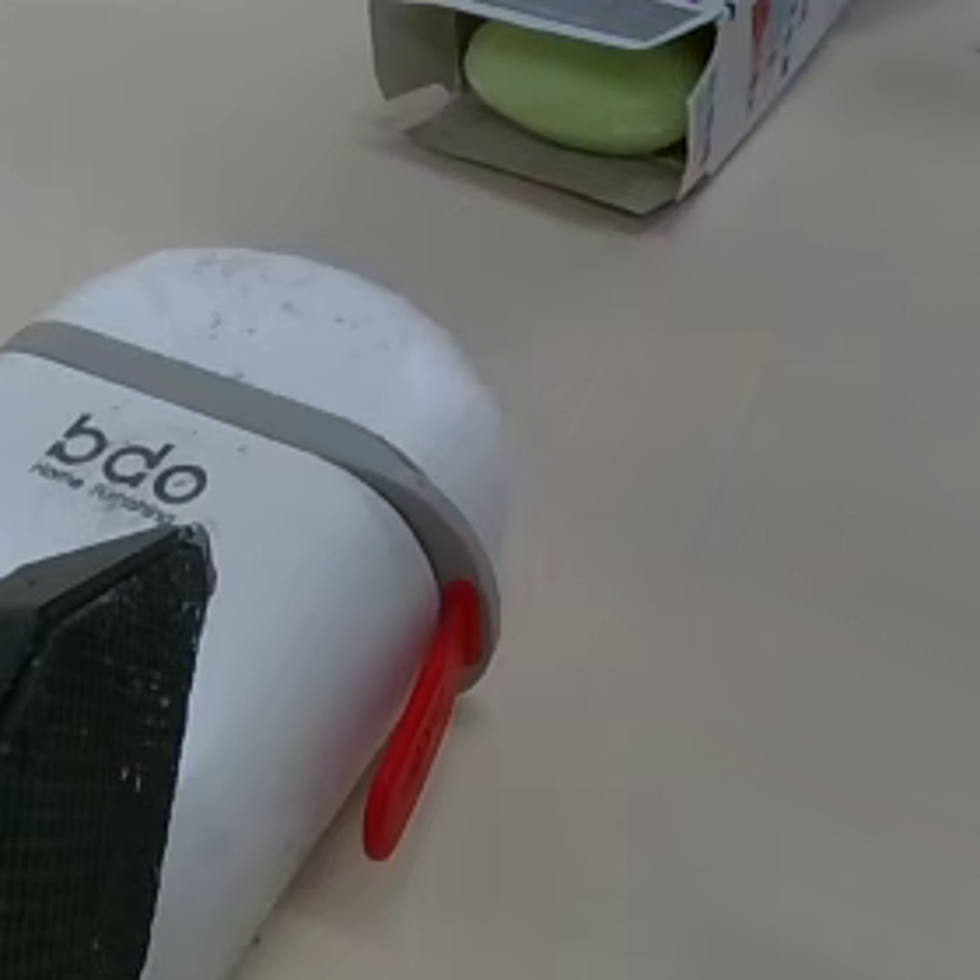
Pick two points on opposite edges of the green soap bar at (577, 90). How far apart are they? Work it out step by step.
True span ≈ 4.2 cm
Opposite edges: (471, 83), (688, 98)
Span in pixels = √((688 − 471)² + (98 − 83)²) = 218 px
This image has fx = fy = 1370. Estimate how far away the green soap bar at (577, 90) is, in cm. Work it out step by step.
Distance from the camera = focal length × true span / span in pixels = 1370 × 4.2 / 218 = 26.4 cm
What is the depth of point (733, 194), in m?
0.264
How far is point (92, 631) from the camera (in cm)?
8.0
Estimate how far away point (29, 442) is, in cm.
15.3
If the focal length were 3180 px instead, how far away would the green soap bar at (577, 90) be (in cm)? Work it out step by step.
Distance from the camera = focal length × true span / span in pixels = 3180 × 4.2 / 218 = 61.3 cm
